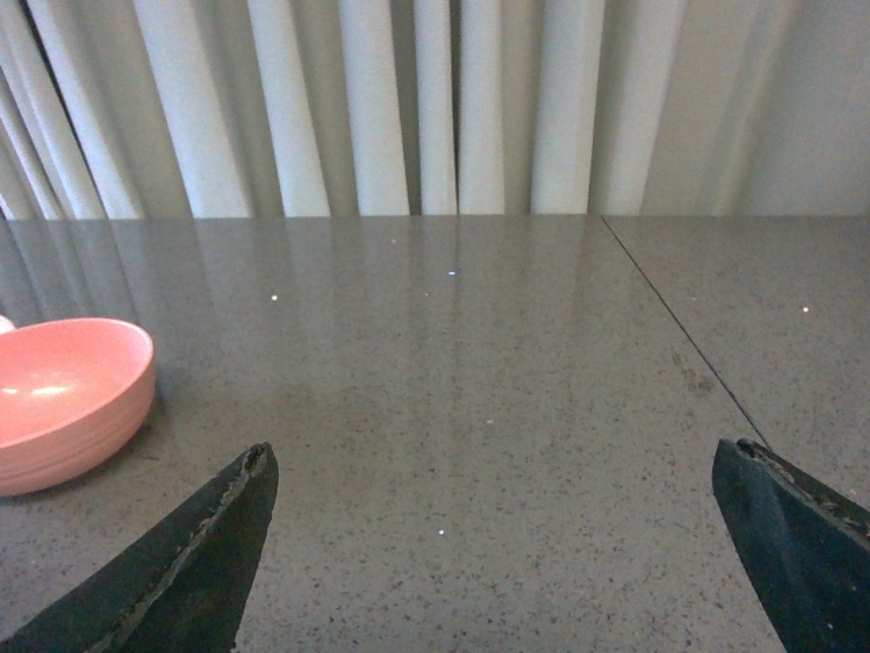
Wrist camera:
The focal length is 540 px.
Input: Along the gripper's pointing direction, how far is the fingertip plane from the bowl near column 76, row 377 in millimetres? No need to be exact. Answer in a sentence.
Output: Ignoring sideways offset, the bowl near column 76, row 377 is ahead of the fingertips along the approach axis by 233 millimeters.
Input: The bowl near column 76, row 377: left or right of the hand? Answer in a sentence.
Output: Measured against the claw, the bowl near column 76, row 377 lies left.
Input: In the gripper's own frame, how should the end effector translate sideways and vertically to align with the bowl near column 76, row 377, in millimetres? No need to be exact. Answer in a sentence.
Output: In gripper coordinates, pointing the fingers straight at the bowl near column 76, row 377 calls for a shift of 260 millimeters left and 145 millimeters down.
